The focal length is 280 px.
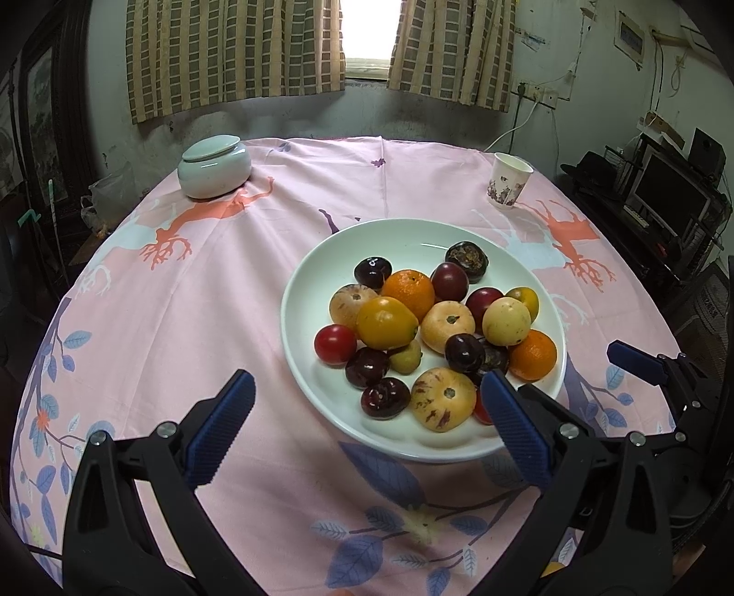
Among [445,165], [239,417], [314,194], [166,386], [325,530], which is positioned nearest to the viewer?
[239,417]

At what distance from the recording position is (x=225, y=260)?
299 mm

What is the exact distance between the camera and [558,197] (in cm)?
46.7

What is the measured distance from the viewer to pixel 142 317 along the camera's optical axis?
23.1 centimetres

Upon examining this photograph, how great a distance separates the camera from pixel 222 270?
0.287 metres

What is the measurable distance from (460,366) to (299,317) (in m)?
0.132

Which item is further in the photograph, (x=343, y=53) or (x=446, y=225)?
(x=343, y=53)

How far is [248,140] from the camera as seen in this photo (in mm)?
593

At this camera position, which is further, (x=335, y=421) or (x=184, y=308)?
(x=184, y=308)

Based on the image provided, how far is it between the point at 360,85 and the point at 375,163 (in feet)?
2.104

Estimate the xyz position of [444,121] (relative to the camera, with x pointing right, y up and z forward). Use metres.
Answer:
(0.312, 0.681, 0.957)

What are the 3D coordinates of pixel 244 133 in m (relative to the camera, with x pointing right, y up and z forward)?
(-0.498, 0.642, 0.942)

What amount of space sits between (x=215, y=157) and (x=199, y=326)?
29.7 centimetres

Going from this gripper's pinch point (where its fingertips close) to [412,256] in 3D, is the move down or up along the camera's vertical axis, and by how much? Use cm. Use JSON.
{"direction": "up", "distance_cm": 7.3}

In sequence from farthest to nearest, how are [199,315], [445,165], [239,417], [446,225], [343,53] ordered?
[343,53]
[445,165]
[446,225]
[199,315]
[239,417]

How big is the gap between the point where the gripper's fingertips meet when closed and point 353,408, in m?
0.076

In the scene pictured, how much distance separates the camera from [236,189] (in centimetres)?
43.0

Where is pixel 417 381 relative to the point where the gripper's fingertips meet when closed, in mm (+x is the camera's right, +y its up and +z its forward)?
(35, -27, 53)

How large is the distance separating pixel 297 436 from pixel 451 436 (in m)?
0.109

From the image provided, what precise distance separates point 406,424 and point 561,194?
601 millimetres

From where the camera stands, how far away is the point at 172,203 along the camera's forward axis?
0.393m

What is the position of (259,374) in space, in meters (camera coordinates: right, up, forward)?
(-0.086, -0.067, 0.209)

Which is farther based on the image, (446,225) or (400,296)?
(446,225)

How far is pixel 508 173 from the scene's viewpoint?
1.245ft

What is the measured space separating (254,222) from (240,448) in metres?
0.278

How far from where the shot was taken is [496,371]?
10.3 centimetres

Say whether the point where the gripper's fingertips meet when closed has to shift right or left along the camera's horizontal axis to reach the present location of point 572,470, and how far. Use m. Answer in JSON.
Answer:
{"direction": "right", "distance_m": 0.054}
